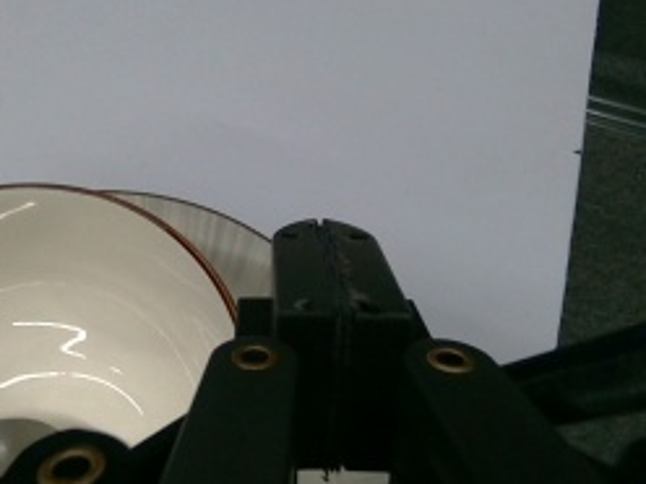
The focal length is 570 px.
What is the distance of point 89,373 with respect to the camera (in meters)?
0.14

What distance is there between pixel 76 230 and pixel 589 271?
1087mm

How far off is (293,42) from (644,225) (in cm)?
106.9

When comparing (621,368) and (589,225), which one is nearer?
(621,368)

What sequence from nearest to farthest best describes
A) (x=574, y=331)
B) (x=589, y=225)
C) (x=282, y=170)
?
(x=282, y=170), (x=574, y=331), (x=589, y=225)

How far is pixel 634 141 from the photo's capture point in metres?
1.26

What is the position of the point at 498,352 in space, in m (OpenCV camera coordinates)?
(0.059, 0.037, 0.200)

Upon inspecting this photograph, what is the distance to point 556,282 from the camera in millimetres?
217

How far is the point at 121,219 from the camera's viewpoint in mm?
130

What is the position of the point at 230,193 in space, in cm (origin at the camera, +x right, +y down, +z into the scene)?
(-3.7, -1.9, 22.3)

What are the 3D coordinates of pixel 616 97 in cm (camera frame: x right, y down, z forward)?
(65.3, -32.7, 133.4)

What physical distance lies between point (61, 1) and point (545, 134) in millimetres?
247

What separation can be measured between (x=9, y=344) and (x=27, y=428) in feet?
0.07

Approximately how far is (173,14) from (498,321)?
211 millimetres

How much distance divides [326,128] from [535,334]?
11.5cm

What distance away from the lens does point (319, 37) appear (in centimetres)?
27.6

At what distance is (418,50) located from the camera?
0.905 ft

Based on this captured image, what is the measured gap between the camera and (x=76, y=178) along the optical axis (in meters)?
0.22

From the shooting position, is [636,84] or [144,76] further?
[636,84]

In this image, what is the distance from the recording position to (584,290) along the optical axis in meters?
1.06

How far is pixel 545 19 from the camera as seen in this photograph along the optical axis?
29.6 centimetres

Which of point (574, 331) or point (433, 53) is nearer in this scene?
point (433, 53)

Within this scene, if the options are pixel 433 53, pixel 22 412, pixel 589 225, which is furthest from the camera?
pixel 589 225
